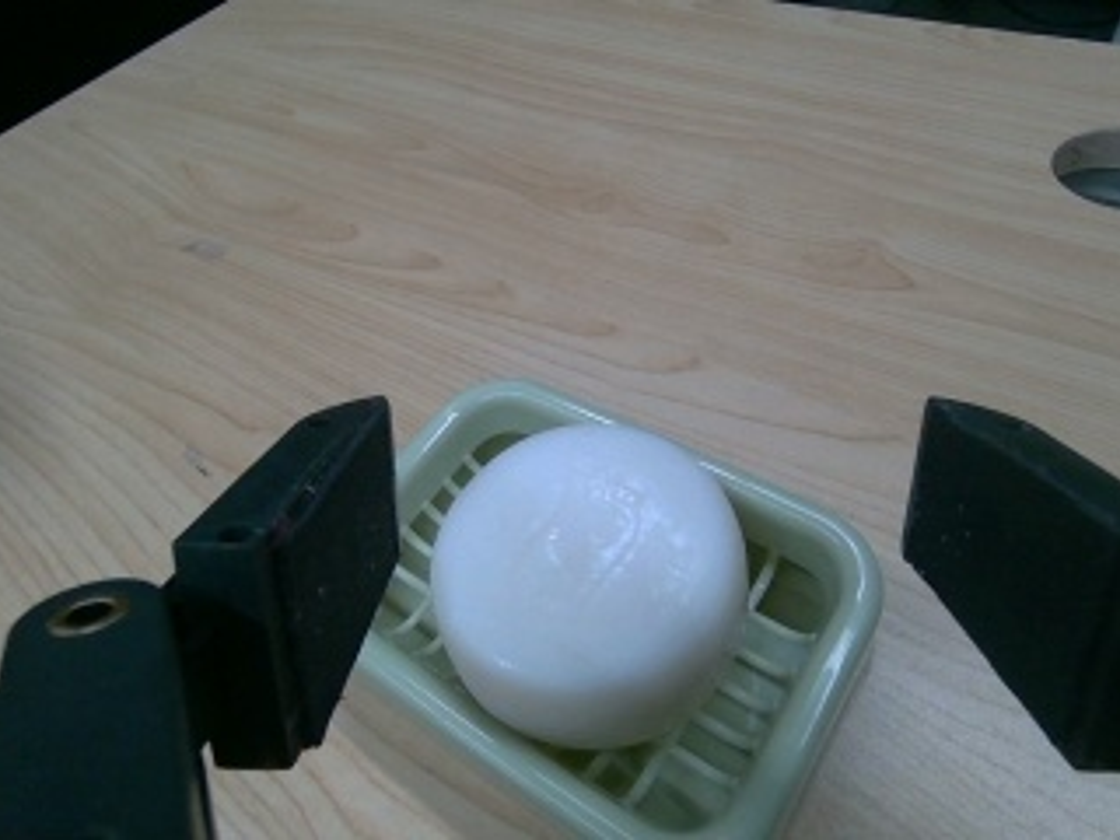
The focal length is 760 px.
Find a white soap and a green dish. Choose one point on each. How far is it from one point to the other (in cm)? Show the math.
White soap: at (589, 582), depth ≈ 14.7 cm
Green dish: at (827, 614), depth ≈ 16.0 cm
Difference in the image plane ≈ 5.1 cm
Depth difference = 16.0 - 14.7 = 1.3 cm
Straight-line distance = sqrt(difference in the image plane^2 + depth difference^2) = sqrt(5.1^2 + 1.3^2) = 5.3 cm
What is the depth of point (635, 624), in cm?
14.1
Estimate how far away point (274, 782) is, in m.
0.185
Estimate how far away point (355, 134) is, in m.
0.379
